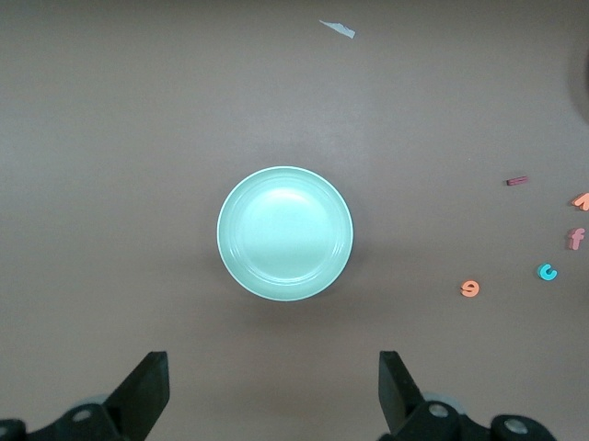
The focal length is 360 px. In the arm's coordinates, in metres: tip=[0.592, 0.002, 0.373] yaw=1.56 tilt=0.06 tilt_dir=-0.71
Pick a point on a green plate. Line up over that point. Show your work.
Green plate: pixel (285, 231)
Where the gripper would land: (300, 232)
Error right in the picture ≈ -0.022 m
Error up in the picture ≈ 0.002 m
Picture right, in the arm's axes = (cos(yaw), sin(yaw)) = (cos(1.56), sin(1.56)) = (0.011, 1.000)
Picture up, in the arm's axes = (-sin(yaw), cos(yaw)) = (-1.000, 0.011)
Move = error right · picture right + error up · picture up = -0.022 · (0.011, 1.000) + 0.002 · (-1.000, 0.011) = (-0.002, -0.022) m
New position = tip + move = (0.592, 0.002) + (-0.002, -0.022) = (0.590, -0.020) m
Length of the move = √((-0.002)² + (-0.022)²) = 0.022 m
Lined up already (within 0.02 m)? 0.022 ≥ 0.02, so no
